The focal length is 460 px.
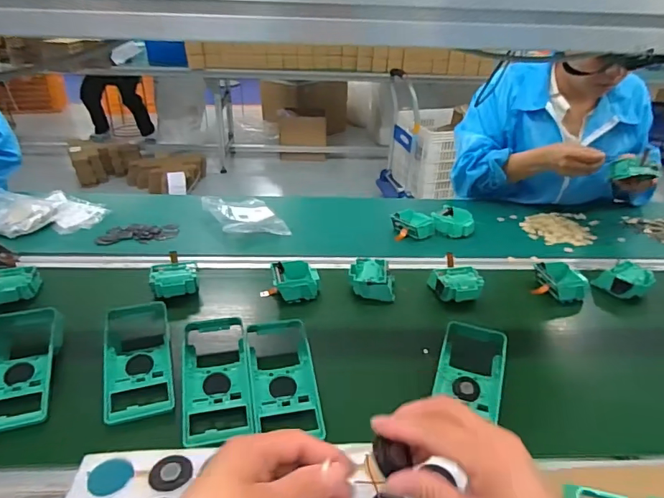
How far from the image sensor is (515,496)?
25.9 centimetres

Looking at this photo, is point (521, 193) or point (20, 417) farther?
point (521, 193)

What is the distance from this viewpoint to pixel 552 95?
112.5cm

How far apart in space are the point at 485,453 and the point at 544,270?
2.211ft

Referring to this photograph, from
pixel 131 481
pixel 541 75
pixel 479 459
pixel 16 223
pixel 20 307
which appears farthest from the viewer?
pixel 541 75

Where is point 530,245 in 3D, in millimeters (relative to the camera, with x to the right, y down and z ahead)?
(442, -7, 1035)

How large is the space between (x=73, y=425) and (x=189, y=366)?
0.267 meters

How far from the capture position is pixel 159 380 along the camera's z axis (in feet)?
2.010

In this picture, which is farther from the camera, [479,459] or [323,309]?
[323,309]

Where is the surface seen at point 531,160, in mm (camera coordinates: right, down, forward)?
(462, -205, 1074)

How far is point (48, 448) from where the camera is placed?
70.0 centimetres

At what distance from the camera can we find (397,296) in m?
0.822

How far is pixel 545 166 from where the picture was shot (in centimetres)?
104.6

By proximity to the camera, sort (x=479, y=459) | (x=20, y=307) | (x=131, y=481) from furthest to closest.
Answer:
(x=20, y=307), (x=131, y=481), (x=479, y=459)

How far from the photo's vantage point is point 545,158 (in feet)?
3.399

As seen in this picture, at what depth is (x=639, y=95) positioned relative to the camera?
1141mm

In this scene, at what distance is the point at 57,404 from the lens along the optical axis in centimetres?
72.1

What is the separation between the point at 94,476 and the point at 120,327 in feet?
1.147

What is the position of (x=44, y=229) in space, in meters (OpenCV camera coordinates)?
(-0.628, -0.041, 1.015)

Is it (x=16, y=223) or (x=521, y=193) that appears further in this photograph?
(x=521, y=193)

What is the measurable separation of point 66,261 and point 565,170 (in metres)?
1.055

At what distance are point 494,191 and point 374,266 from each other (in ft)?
1.723

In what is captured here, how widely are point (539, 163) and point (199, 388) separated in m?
0.872
